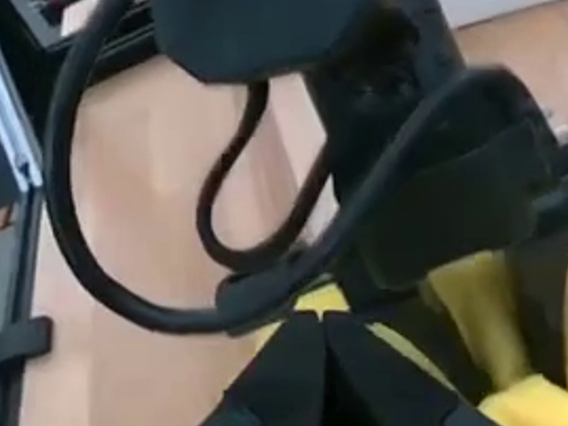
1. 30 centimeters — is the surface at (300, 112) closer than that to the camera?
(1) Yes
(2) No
(2) No
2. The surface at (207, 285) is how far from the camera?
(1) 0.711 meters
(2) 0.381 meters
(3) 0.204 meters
(2) 0.381 meters
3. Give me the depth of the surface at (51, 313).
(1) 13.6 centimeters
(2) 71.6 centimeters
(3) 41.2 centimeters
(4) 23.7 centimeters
(3) 41.2 centimeters
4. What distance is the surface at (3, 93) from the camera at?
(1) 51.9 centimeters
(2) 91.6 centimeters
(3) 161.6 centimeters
(1) 51.9 centimeters
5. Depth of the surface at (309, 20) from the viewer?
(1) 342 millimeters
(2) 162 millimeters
(2) 162 millimeters
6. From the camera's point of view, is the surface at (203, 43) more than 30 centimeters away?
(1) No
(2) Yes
(1) No
